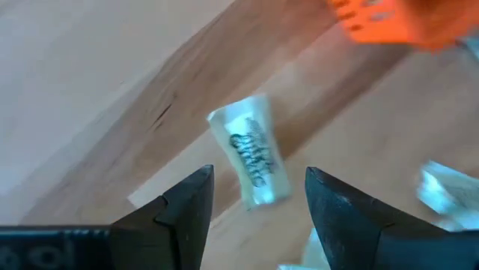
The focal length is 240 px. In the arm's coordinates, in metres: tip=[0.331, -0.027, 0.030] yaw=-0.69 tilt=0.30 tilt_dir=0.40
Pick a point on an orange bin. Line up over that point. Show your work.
Orange bin: at (426, 23)
Spot straight below the gripper: (251, 165)
Offset right in the picture ≈ 0.055 m
Offset up in the picture ≈ 0.061 m
Picture right, in the arm's axes = (cos(yaw), sin(yaw)) = (cos(-0.69), sin(-0.69)) = (0.771, -0.637)
Picture up, in the arm's axes = (-sin(yaw), cos(yaw)) = (0.637, 0.771)
Move = offset right × picture right + offset up × picture up = 0.055 × (0.771, -0.637) + 0.061 × (0.637, 0.771) = (0.081, 0.012) m
Target = tip + move = (0.331, -0.027) + (0.081, 0.012) = (0.412, -0.015) m
Distance to move = √(0.081² + 0.012²) = 0.082 m
Lined up before moving (within 0.02 m)? 0.082 ≥ 0.02, so no
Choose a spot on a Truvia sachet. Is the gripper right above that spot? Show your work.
Truvia sachet: at (240, 121)
Spot straight below the gripper: (251, 165)
Offset right in the picture ≈ -0.005 m
Offset up in the picture ≈ 0.025 m
Picture right, in the arm's axes = (cos(yaw), sin(yaw)) = (cos(-0.69), sin(-0.69)) = (0.771, -0.637)
Picture up, in the arm's axes = (-sin(yaw), cos(yaw)) = (0.637, 0.771)
Move = offset right × picture right + offset up × picture up = -0.005 × (0.771, -0.637) + 0.025 × (0.637, 0.771) = (0.012, 0.022) m
Target = tip + move = (0.331, -0.027) + (0.012, 0.022) = (0.343, -0.005) m
Distance to move = √(0.012² + 0.022²) = 0.025 m
Lined up (within 0.02 m)? 0.025 ≥ 0.02, so no
